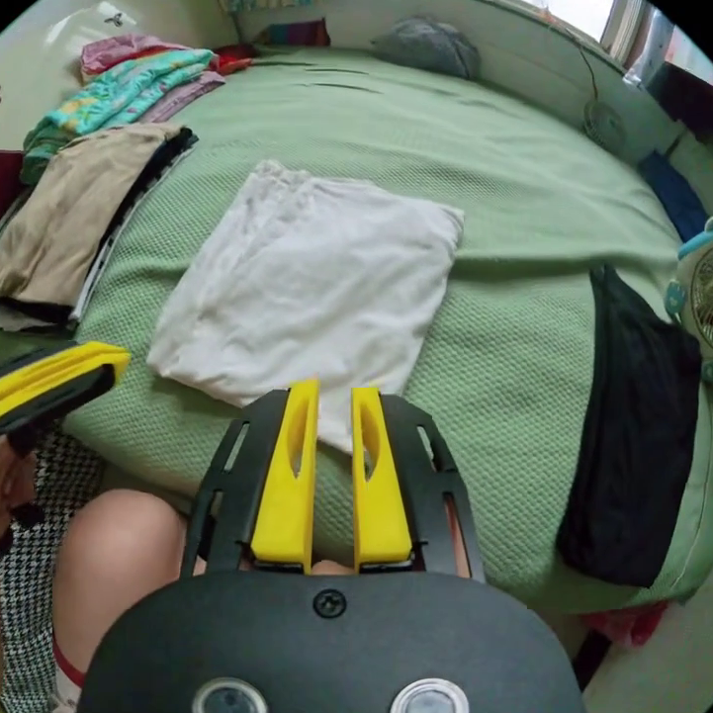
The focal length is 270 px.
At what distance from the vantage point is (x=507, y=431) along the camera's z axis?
8.97 inches

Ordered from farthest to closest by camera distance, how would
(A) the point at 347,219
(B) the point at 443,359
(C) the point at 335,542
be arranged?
(A) the point at 347,219 > (B) the point at 443,359 > (C) the point at 335,542

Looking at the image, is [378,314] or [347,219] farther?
[347,219]

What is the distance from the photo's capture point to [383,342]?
0.252 meters

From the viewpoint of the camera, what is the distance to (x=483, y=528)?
0.193 meters

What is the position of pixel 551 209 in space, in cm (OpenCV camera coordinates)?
(31.6, -24.8, 35.7)

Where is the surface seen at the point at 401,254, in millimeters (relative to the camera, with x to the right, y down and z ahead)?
(46, -106, 276)

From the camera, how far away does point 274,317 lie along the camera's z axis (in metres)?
0.255

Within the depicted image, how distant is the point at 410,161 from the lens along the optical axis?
356 mm

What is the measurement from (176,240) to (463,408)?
1.203 feet

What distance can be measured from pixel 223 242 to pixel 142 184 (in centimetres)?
21.9

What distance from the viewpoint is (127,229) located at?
28.9cm

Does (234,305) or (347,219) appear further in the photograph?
(347,219)

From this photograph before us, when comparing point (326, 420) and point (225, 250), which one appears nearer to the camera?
point (326, 420)

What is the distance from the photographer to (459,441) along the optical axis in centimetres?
22.2

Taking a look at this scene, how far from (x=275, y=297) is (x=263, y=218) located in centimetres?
11.6

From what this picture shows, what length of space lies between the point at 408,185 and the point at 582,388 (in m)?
0.331

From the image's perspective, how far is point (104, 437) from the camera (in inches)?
8.43

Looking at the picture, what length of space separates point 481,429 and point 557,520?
12.3cm

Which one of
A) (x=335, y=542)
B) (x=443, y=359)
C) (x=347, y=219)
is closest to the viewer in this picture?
(x=335, y=542)

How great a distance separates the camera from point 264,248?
27.8 cm

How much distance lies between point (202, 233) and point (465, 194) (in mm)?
352

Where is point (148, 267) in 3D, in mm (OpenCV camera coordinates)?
(-244, -115, 266)
